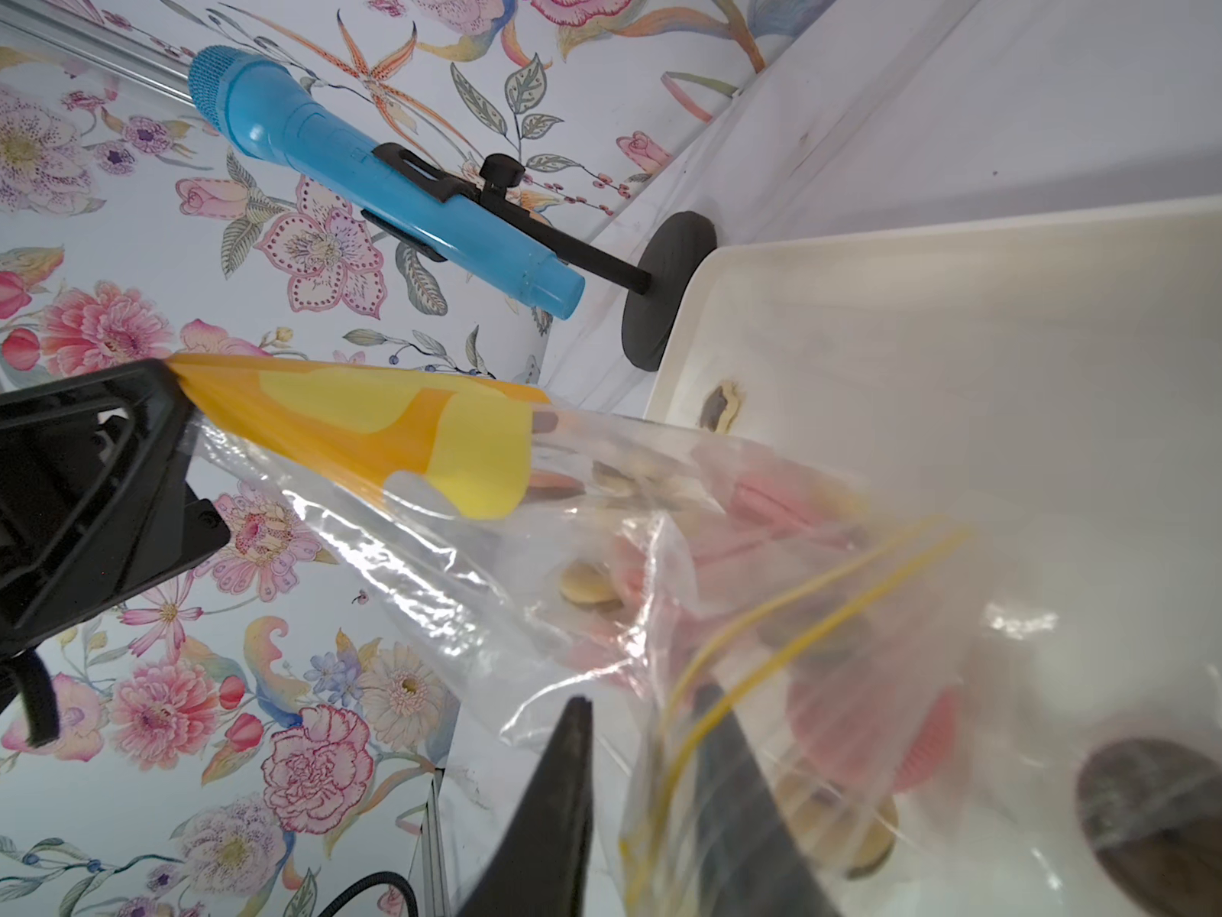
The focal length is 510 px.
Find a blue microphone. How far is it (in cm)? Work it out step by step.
Location: (251, 100)
Opposite edges: (193, 62), (567, 317)
Apparent size = √((567 - 193)² + (317 - 62)²) = 453 px
True size ≈ 23.5 cm
Distance from the camera = focal length · true size / apparent size = 510 · 23.5 / 453 = 26.5 cm
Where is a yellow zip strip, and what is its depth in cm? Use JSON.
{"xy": [720, 711], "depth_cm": 8.7}
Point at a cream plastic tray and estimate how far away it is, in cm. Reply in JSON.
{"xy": [1107, 383], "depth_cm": 12.2}
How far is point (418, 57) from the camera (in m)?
0.468
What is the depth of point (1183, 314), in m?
0.112
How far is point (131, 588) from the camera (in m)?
0.169
